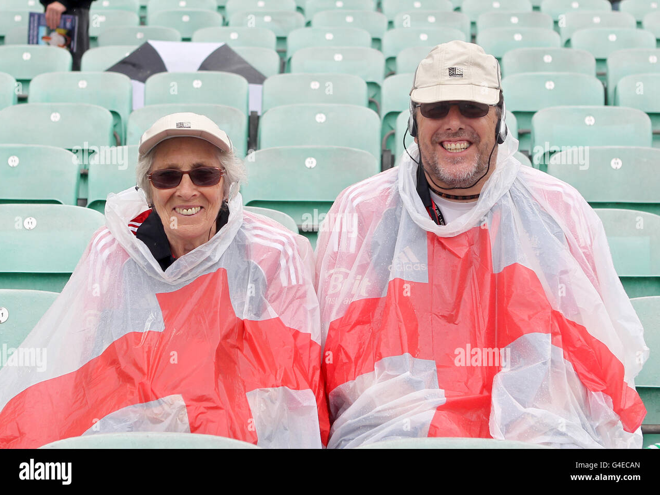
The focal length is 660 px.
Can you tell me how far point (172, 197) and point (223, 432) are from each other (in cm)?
65

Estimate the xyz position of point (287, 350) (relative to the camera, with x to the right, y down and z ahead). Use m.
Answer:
(-0.11, 0.27, 1.75)

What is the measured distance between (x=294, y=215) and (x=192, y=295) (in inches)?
44.9

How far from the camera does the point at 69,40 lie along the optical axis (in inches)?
182

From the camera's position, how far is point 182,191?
1.81m

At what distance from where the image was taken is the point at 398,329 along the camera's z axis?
1.79 metres

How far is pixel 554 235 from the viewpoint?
1885mm

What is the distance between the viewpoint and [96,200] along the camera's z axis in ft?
9.45

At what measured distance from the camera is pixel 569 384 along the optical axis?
1.72 meters

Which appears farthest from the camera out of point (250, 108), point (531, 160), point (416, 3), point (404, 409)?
point (416, 3)

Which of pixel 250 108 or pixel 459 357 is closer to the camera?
pixel 459 357

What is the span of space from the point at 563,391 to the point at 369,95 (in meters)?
2.90

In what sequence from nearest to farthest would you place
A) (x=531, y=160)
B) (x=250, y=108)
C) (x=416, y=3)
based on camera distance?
1. (x=531, y=160)
2. (x=250, y=108)
3. (x=416, y=3)

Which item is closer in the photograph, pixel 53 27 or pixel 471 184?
pixel 471 184

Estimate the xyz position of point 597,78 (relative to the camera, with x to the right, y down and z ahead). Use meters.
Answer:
(1.71, -1.08, 4.25)

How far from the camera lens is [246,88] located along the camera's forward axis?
3693 mm

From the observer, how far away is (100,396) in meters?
1.70

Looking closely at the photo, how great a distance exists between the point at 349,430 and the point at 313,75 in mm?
2516

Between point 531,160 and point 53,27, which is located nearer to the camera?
point 531,160

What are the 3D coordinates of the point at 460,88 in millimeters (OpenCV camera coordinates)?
(372, -454, 1895)

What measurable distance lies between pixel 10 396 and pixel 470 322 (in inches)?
48.2

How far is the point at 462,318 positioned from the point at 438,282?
0.38 feet

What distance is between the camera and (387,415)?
1.68 metres
